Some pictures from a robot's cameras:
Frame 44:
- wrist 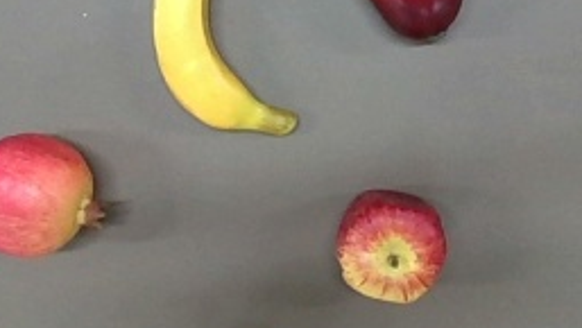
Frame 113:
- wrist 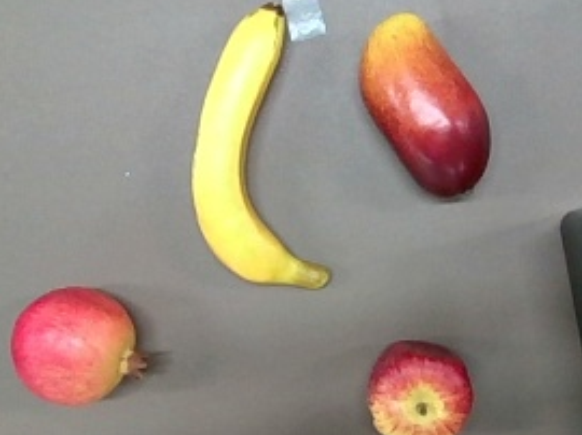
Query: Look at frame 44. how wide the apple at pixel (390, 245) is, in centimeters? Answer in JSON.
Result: {"result_cm": 6.7}
